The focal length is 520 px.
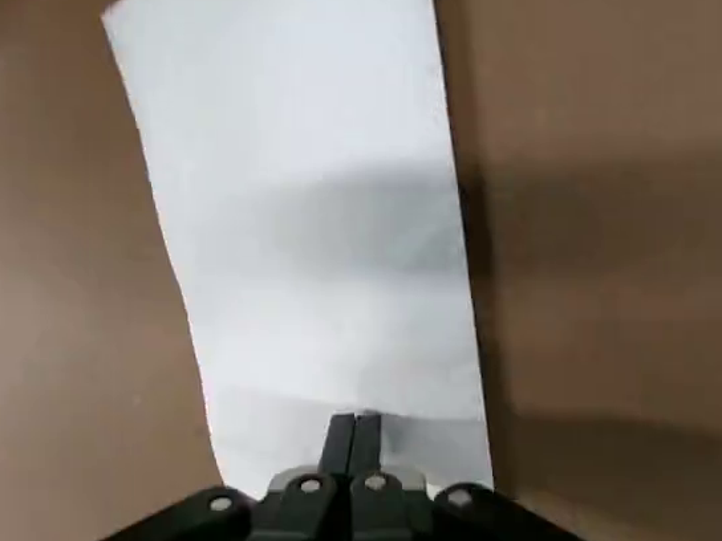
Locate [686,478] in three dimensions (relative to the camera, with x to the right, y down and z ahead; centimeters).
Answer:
(7.7, 4.9, 11.7)

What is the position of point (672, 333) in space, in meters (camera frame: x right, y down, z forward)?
(0.070, 0.014, 0.111)

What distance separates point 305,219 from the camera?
0.165 metres

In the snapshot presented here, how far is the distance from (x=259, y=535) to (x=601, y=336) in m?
0.087

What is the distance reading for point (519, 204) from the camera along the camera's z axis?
0.411 ft

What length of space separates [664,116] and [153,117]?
0.583 feet

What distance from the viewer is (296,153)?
0.161 meters

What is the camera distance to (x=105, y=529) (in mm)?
350

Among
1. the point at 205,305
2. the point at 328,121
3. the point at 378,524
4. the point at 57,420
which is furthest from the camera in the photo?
the point at 57,420

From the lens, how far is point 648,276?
0.111 meters

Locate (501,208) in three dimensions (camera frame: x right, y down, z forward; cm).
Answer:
(3.5, -1.6, 12.8)

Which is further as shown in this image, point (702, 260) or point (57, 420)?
point (57, 420)

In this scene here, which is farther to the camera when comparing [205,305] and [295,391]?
[205,305]

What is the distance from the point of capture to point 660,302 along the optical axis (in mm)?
111

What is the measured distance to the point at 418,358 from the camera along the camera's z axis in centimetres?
15.3

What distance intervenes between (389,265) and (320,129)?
4.6cm

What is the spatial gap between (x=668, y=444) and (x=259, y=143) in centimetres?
14.4

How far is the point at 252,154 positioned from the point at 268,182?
1.1 cm

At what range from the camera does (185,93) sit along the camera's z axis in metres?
0.186

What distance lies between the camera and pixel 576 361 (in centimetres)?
12.6

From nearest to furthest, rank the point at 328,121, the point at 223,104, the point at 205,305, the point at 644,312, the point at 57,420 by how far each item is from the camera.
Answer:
the point at 644,312 < the point at 328,121 < the point at 223,104 < the point at 205,305 < the point at 57,420

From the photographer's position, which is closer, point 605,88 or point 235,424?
point 605,88
